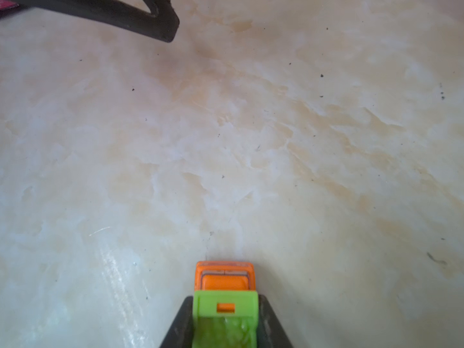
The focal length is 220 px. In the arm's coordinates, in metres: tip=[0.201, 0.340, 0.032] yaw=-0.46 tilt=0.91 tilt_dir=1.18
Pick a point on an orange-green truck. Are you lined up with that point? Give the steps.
Orange-green truck: pixel (224, 277)
Going straight down, the gripper lands at: (223, 309)
Offset right in the image ≈ 0.001 m
Offset up in the image ≈ 0.012 m
Image right, in the arm's axes = (cos(yaw), sin(yaw)) = (cos(-0.46), sin(-0.46)) = (0.896, -0.444)
Image up, in the arm's axes = (-sin(yaw), cos(yaw)) = (0.444, 0.896)
Move = offset right × image right + offset up × image up = 0.001 × (0.896, -0.444) + 0.012 × (0.444, 0.896) = (0.006, 0.010) m
New position = tip + move = (0.201, 0.340) + (0.006, 0.010) = (0.207, 0.350) m
Distance to move = √(0.006² + 0.010²) = 0.012 m
Lined up (within 0.02 m)? 0.012 < 0.02, so yes
